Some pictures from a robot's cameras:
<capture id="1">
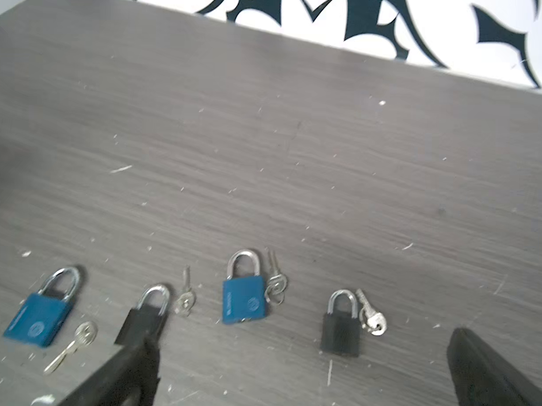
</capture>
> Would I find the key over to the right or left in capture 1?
left
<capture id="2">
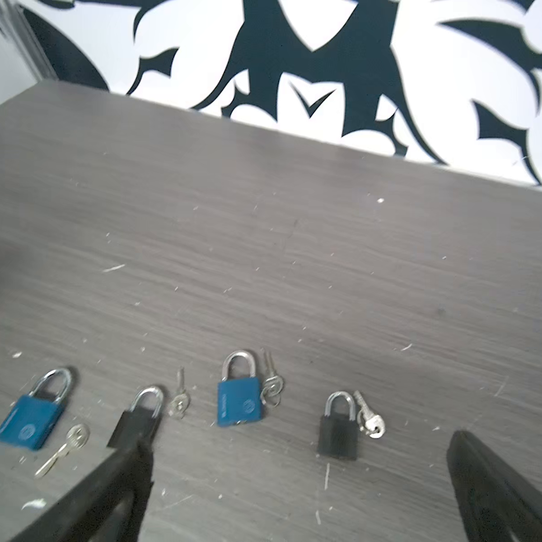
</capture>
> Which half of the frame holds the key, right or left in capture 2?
left
